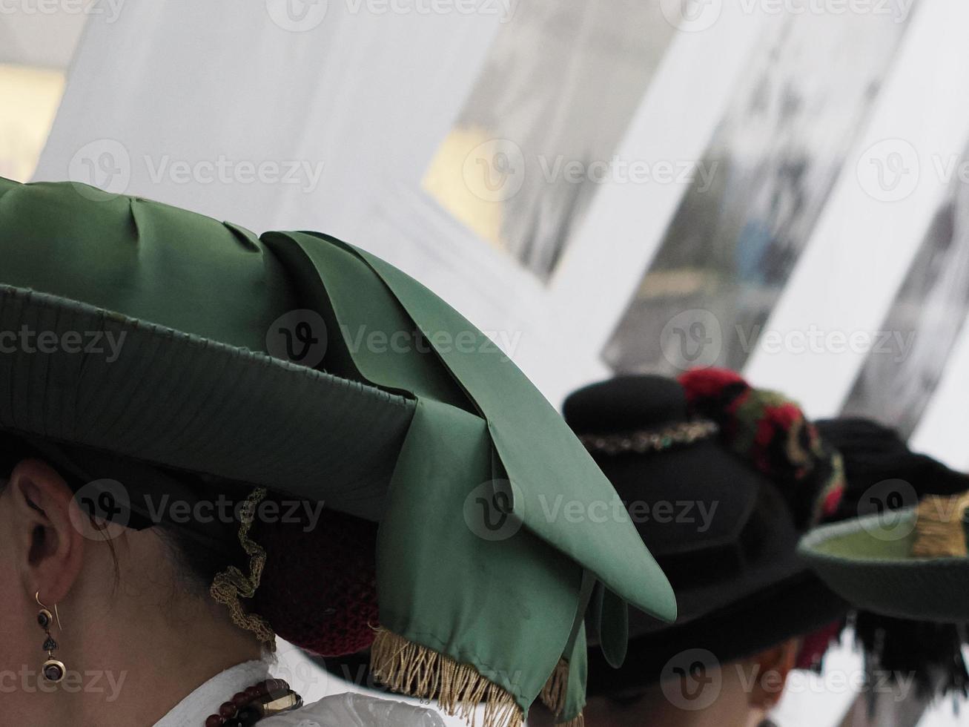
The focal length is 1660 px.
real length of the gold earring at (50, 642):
41 millimeters
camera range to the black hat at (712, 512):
1033 millimeters
